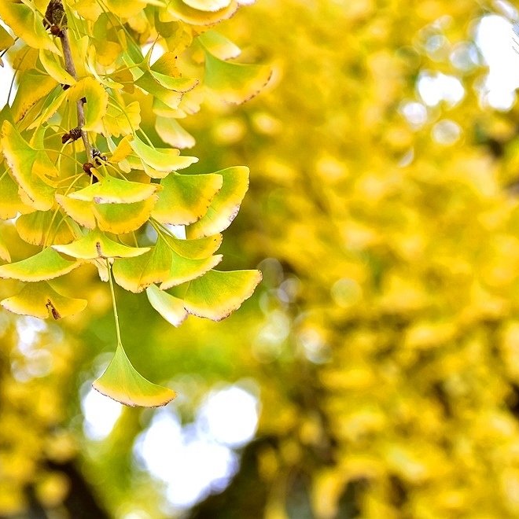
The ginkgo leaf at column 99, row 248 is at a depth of 74.9 centimetres.
